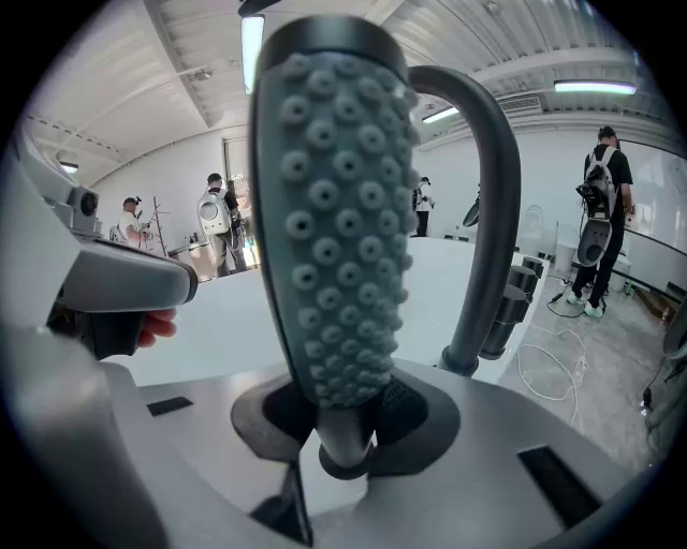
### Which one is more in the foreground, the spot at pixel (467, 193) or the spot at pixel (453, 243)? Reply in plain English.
The nearer one is the spot at pixel (453, 243).

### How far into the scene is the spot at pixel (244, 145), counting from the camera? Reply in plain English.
It's about 217cm away.

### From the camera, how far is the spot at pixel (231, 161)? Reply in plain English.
It's roughly 219cm from the lens.

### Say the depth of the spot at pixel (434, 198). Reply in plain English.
It's roughly 376cm from the lens.

